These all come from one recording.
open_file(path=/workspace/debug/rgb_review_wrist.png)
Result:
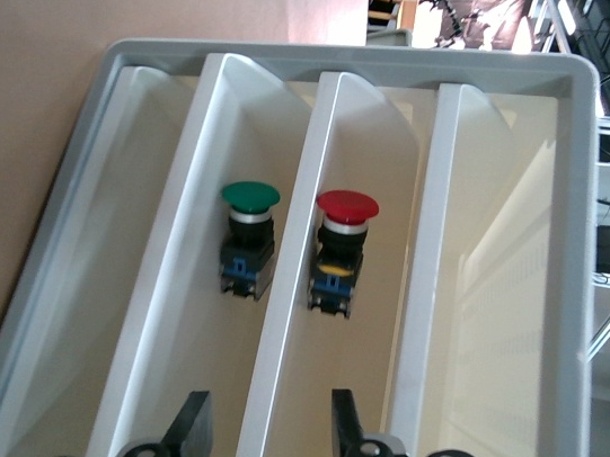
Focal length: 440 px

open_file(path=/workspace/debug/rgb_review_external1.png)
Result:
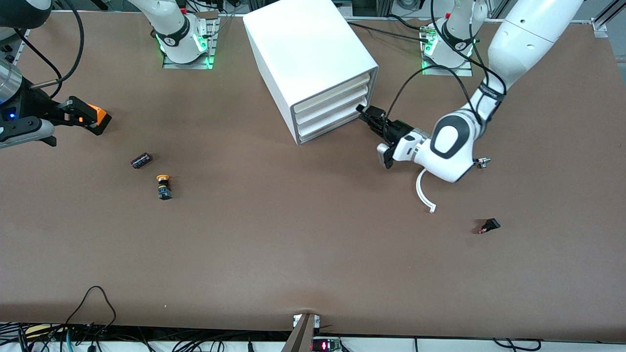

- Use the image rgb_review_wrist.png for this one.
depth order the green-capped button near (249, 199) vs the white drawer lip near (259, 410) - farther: the green-capped button
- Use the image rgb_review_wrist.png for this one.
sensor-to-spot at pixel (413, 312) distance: 7.9 inches
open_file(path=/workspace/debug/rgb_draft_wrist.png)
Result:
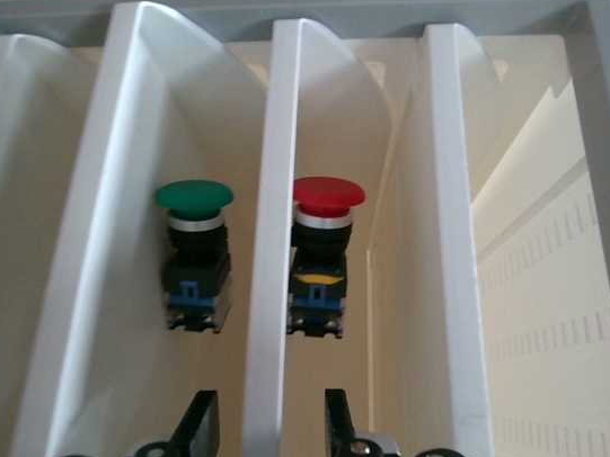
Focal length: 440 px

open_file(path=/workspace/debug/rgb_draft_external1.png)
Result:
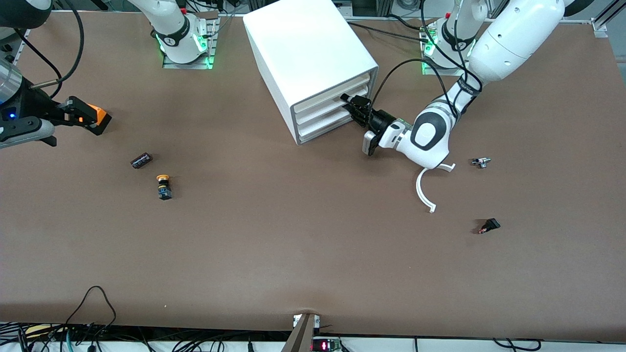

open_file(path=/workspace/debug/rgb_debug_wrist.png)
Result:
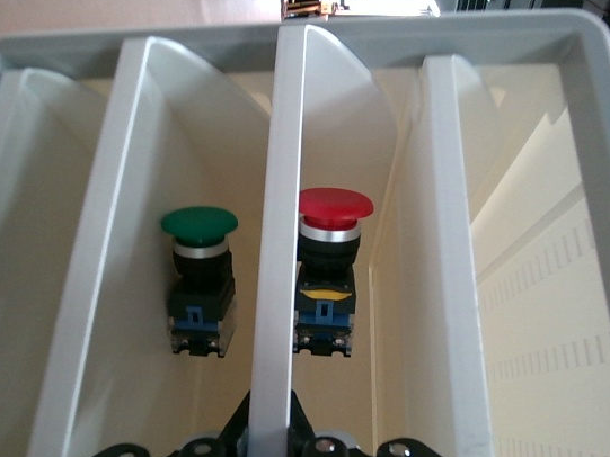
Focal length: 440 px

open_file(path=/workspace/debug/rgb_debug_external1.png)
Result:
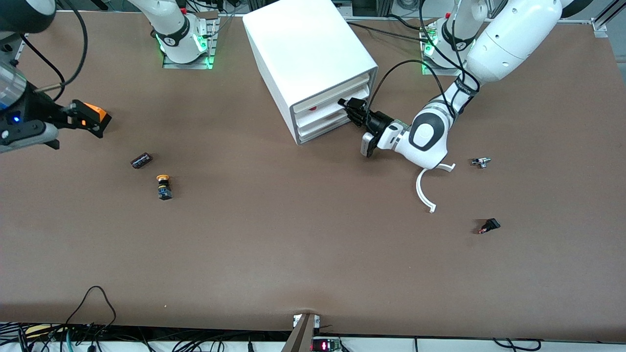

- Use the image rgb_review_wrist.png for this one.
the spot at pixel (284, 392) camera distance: 9.1 inches
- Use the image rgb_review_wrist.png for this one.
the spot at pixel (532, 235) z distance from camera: 10.5 inches
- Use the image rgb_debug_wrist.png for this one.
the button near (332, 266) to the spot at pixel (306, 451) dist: 4.3 inches
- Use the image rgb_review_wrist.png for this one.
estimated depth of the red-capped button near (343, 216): 10.2 inches
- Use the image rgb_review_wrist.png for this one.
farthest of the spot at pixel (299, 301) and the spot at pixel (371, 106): the spot at pixel (371, 106)
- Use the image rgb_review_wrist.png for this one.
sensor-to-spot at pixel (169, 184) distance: 9.1 inches
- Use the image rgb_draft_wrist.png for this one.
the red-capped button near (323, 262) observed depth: 8.2 inches
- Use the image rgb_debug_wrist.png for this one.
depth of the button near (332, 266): 8.3 inches
